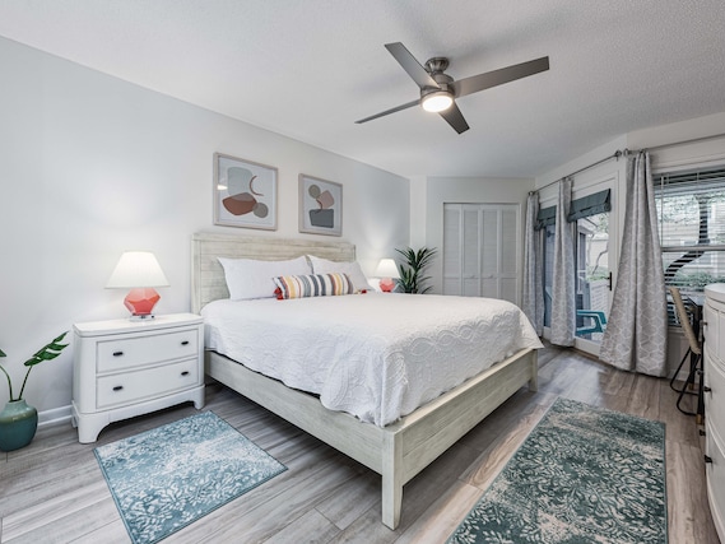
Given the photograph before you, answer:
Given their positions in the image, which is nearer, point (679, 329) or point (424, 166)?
point (679, 329)

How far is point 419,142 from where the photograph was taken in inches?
154

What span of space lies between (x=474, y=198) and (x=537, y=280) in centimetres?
161

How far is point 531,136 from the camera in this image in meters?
3.72

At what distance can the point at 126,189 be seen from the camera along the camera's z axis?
2.57m

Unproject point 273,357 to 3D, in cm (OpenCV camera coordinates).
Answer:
(-55, 52, 201)

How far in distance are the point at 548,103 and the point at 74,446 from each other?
171 inches

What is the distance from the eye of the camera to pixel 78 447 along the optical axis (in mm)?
1953

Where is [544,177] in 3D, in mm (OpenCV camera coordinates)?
(2770, -1437, 5141)

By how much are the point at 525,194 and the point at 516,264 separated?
113cm

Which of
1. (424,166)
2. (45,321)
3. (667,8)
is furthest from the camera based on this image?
(424,166)

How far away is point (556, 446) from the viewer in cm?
205

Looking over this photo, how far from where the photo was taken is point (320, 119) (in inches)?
129

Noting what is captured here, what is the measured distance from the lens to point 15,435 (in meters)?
1.86

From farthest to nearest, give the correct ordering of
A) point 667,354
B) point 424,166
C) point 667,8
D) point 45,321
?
point 424,166
point 667,354
point 45,321
point 667,8

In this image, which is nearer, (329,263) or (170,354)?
(170,354)

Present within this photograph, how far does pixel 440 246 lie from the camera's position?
5.41 metres

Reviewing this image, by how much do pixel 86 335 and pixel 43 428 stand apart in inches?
32.1

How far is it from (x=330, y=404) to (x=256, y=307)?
1133 millimetres

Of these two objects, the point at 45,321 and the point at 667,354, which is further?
the point at 667,354

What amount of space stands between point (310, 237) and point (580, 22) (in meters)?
2.95

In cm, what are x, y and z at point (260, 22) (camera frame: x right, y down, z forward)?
(-60, -147, 195)

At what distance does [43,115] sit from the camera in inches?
87.1
